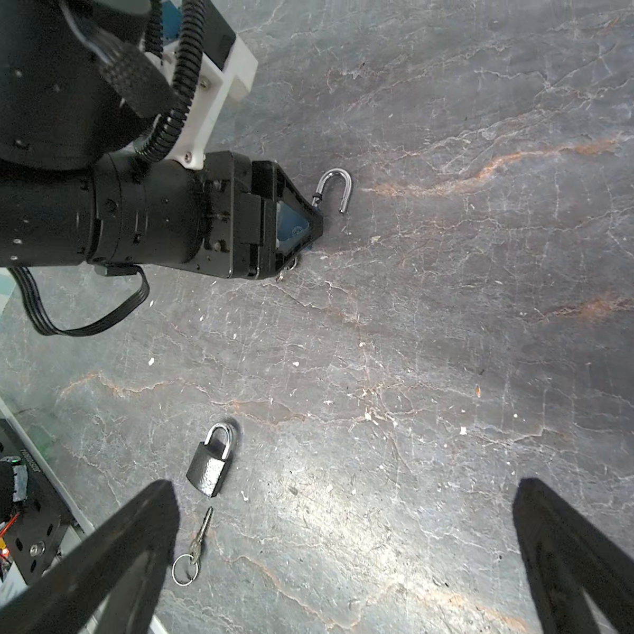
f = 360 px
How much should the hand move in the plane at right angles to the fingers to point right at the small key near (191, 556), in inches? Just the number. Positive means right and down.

(-4.8, 8.2)

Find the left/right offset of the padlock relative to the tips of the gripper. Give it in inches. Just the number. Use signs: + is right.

-4.4

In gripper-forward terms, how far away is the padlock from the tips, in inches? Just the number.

5.4

